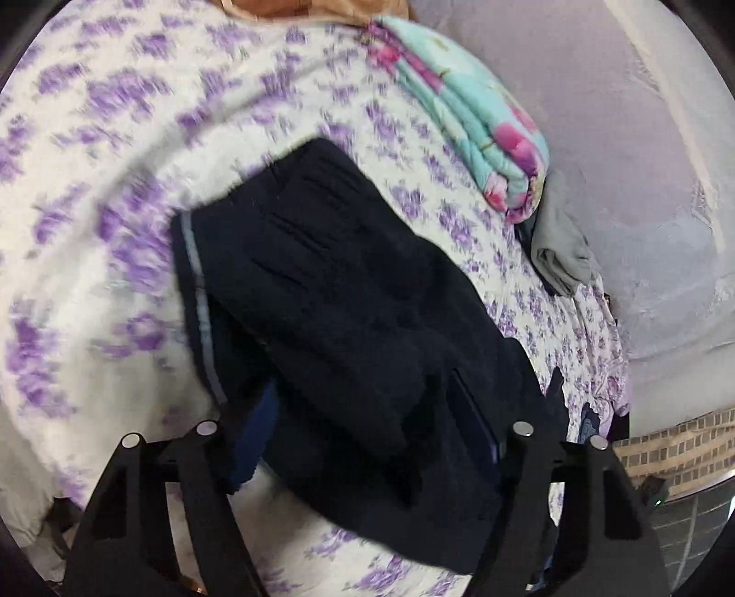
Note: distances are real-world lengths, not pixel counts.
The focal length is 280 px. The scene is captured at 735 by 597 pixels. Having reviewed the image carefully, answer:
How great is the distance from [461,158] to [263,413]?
454 mm

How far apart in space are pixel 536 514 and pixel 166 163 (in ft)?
0.697

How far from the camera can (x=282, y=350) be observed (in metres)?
0.115

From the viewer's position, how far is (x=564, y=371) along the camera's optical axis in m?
0.528

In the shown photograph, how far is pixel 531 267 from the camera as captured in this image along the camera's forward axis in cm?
51.5

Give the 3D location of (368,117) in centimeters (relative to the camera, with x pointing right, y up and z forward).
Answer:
(0.3, 20.4, 26.5)

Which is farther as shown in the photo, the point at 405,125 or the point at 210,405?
the point at 405,125

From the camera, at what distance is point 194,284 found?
11.0cm

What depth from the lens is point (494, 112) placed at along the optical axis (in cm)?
34.2

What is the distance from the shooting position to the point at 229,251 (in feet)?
0.380

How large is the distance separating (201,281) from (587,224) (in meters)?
0.944

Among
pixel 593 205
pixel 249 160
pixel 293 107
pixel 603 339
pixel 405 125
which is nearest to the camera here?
pixel 249 160

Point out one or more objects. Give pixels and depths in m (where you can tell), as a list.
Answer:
- purple-flowered sheet (92, 256)
- folded floral quilt (477, 124): 0.361 m
- grey garment (561, 247): 0.452 m
- navy pants (349, 330)

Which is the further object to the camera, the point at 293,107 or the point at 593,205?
the point at 593,205

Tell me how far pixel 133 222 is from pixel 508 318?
41.8 centimetres

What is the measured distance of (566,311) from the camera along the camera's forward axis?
0.634m

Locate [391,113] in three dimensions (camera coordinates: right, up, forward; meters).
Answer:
(0.033, 0.241, 0.302)

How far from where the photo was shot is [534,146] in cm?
41.8
